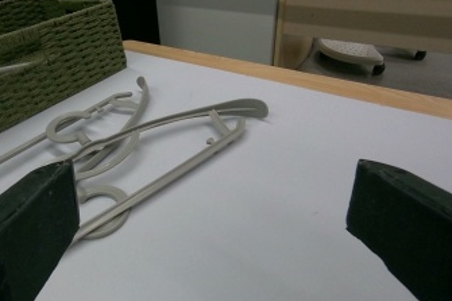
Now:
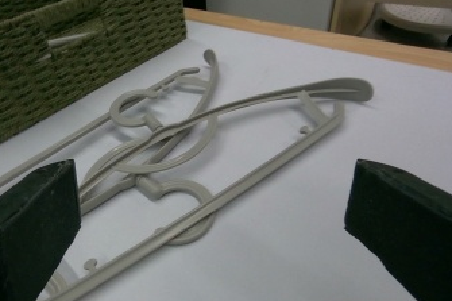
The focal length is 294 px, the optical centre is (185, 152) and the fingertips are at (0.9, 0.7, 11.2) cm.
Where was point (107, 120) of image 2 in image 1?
[44, 138]
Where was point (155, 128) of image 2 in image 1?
[84, 143]
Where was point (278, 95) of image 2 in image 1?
[193, 113]
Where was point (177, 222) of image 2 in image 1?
[94, 219]
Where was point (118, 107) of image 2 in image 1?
[53, 127]
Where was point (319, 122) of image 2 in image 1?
[224, 135]
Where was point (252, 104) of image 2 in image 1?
[171, 122]
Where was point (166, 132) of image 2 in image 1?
[94, 147]
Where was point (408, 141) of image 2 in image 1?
[292, 148]
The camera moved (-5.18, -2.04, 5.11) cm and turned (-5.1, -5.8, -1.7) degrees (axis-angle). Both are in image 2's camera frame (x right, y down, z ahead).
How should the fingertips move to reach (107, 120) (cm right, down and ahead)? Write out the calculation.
Match in image 1: (44, 138)
Lens distortion: small
Corrected for the turn = (44, 138) rotated by (5.1, 5.8, 1.7) degrees = (79, 109)
Shift in x = 79 - 107 = -28 px
Pixels from centre = 79 - 185 = -106 px
Depth = (focal length · move right - pixels from centre · move ahead) / shift = (294 · (-5.18) - (-106) · 5.11) / (-28) = (-1522.92 - (-541.66)) / (-28) = -981.26 / (-28) = 35.0 cm
Right of the camera = (x - centre x) · depth / focal length = (107 - 185) · 35.0 / 294 = -9.3 cm
Down from the camera = (y - centre y) · depth / focal length = (120 - 152) · 35.0 / 294 = -3.8 cm
From the fingertips = (right, down, depth) - fingertips = (-9.3, -3.8, 35.0) - (0.9, 0.7, 11.2) = (-10.2, -4.5, 23.8) cm
Would the fingertips close on that exact spot? no
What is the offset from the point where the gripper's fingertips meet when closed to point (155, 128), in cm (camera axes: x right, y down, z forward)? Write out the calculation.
Match in image 1: (84, 143)
Lens distortion: small
Corrected for the turn = (84, 143) rotated by (5.1, 5.8, 1.7) degrees = (116, 115)
Shift in x = 116 - 155 = -39 px
Pixels from centre = 116 - 185 = -69 px
Depth = (focal length · move right - pixels from centre · move ahead) / shift = (294 · (-5.18) - (-69) · 5.11) / (-39) = (-1522.92 - (-352.59)) / (-39) = -1170.33 / (-39) = 30.0 cm
Right of the camera = (x - centre x) · depth / focal length = (155 - 185) · 30.0 / 294 = -3.1 cm
Down from the camera = (y - centre y) · depth / focal length = (128 - 152) · 30.0 / 294 = -2.4 cm
From the fingertips = (right, down, depth) - fingertips = (-3.1, -2.4, 30.0) - (0.9, 0.7, 11.2) = (-4.0, -3.1, 18.8) cm
Would the fingertips close on that exact spot? no
